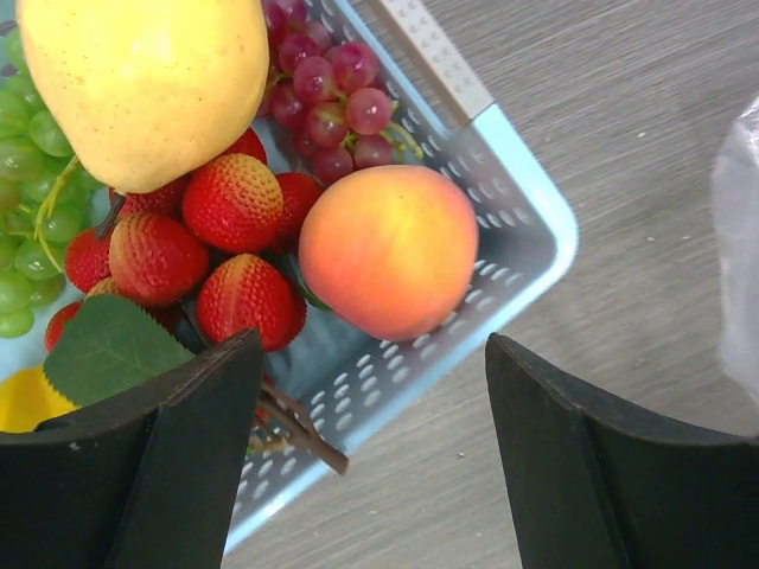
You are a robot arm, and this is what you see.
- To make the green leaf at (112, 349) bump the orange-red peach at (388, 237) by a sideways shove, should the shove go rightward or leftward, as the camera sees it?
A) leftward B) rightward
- B) rightward
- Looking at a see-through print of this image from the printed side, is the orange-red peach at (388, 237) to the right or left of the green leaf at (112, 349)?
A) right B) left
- A) right
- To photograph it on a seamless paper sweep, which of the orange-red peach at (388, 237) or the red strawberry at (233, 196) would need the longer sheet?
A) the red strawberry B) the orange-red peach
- B) the orange-red peach
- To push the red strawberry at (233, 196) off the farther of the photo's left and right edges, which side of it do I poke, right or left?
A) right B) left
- B) left
